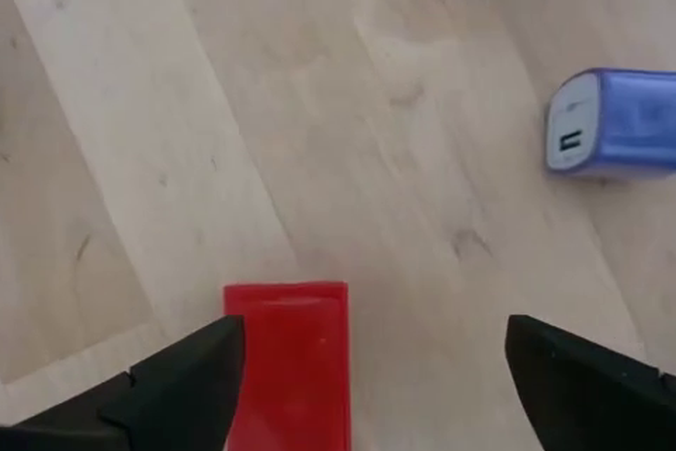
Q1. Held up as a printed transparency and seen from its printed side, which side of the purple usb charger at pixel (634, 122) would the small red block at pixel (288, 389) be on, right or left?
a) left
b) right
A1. a

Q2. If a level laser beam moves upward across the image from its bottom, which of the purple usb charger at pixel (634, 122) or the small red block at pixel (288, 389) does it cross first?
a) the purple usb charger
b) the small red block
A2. b

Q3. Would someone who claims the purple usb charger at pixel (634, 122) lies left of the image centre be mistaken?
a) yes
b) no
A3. a

